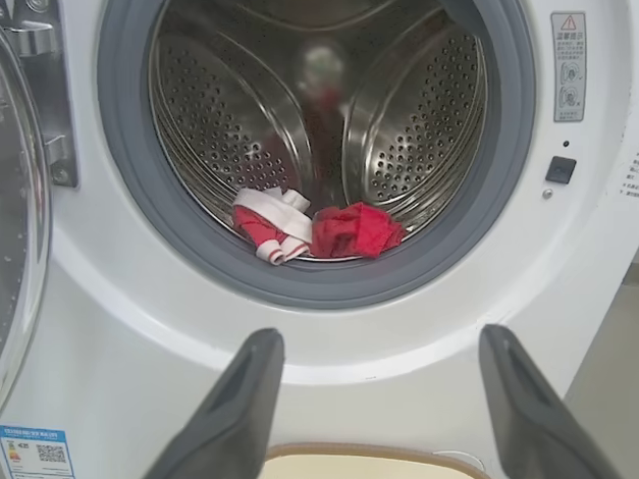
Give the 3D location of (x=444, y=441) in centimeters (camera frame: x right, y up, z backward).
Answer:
(13.9, -22.6, -52.8)

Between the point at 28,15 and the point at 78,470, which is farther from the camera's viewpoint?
the point at 78,470

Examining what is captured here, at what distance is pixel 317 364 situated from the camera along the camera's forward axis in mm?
497

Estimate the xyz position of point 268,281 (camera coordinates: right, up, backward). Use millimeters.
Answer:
(-46, -41, -465)

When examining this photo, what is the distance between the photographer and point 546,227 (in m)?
0.42

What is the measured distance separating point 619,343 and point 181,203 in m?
0.96

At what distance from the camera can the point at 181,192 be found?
0.45 metres

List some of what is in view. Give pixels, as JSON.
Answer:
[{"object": "matt grey rubber ring", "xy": [124, 108]}]

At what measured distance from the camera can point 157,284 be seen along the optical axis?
454mm

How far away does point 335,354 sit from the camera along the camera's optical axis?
0.49m

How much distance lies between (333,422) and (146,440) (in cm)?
19.4

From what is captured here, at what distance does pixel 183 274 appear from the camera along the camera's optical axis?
1.476 ft

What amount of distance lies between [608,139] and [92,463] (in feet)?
1.96

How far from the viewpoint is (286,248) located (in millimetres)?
502

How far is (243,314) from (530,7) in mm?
349

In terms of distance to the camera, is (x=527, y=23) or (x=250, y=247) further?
(x=250, y=247)

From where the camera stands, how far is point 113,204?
0.42 m
